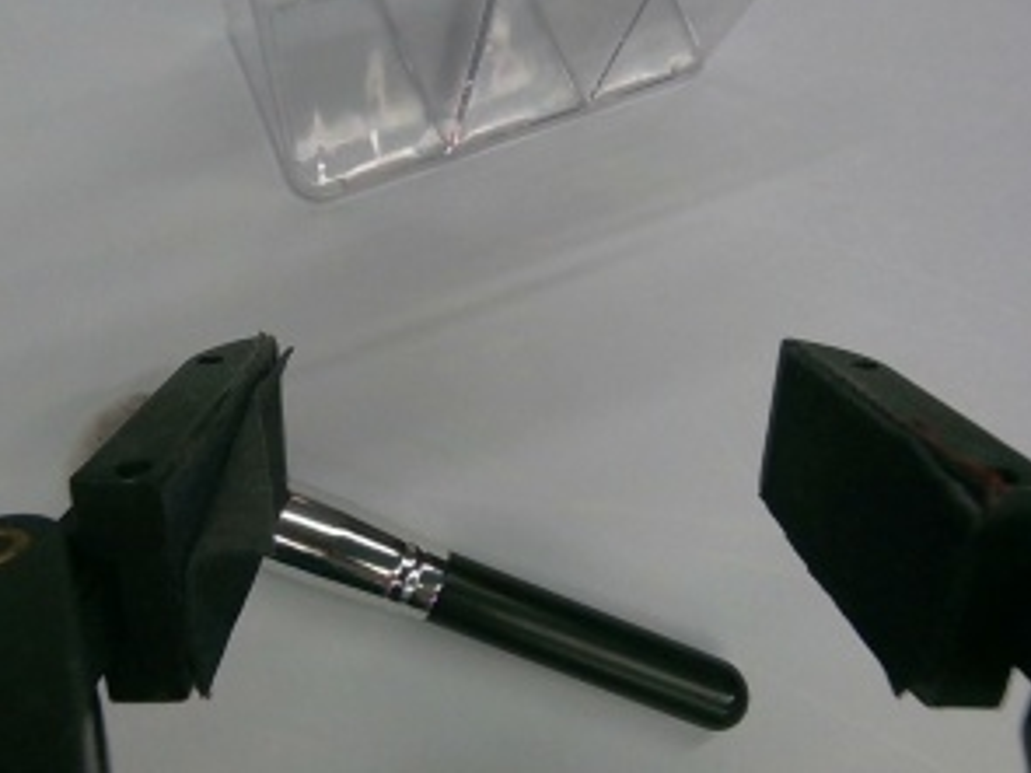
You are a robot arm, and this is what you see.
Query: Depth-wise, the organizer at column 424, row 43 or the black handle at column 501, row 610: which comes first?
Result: The organizer.
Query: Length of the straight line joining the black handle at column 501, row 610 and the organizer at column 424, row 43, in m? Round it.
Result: 0.12 m.
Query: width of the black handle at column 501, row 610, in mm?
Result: 14 mm.
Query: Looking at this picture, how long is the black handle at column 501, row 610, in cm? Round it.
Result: 8 cm.
